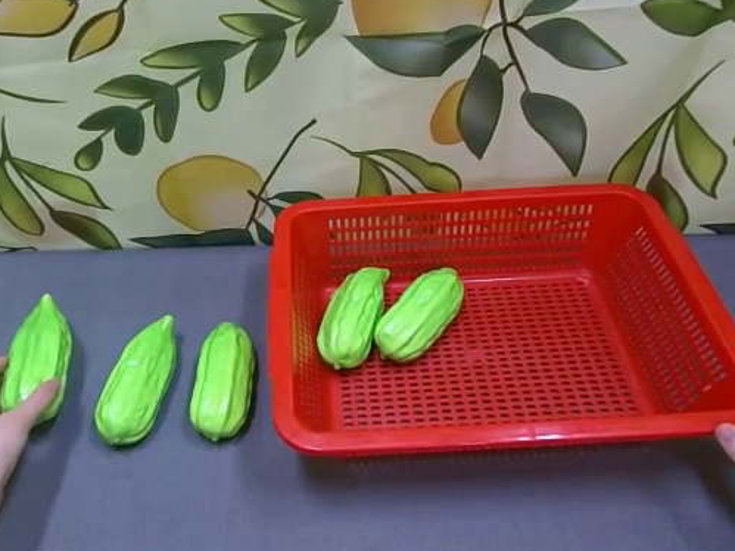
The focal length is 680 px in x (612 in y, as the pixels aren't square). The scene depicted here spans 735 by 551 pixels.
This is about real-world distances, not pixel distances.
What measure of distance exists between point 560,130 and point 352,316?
0.883ft

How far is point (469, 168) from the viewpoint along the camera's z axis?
0.664 meters

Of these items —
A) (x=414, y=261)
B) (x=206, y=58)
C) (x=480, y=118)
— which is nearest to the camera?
(x=206, y=58)

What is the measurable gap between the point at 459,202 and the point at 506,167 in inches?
2.34

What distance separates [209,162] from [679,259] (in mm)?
427

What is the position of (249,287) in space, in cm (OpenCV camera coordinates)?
(-12.4, 1.4, 71.0)

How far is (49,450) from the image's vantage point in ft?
1.907

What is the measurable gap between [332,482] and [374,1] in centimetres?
41.6

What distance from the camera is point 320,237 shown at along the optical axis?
650mm

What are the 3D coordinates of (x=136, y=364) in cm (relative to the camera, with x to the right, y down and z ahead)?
(-20.0, 8.5, 58.6)

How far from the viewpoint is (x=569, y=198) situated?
26.48 inches

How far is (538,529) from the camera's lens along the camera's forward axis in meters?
0.544

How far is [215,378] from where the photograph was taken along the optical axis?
58.2 cm

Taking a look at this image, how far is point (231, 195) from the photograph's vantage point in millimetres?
678

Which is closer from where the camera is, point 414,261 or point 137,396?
point 137,396

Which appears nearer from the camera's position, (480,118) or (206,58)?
(206,58)

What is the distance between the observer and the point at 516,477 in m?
0.569

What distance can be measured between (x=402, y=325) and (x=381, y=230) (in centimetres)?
17.8

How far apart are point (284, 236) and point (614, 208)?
1.011ft

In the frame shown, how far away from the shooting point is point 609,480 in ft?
1.870

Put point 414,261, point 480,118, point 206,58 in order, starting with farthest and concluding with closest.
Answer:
point 414,261 > point 480,118 > point 206,58

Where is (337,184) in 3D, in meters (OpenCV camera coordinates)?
(-0.029, -0.099, 0.662)
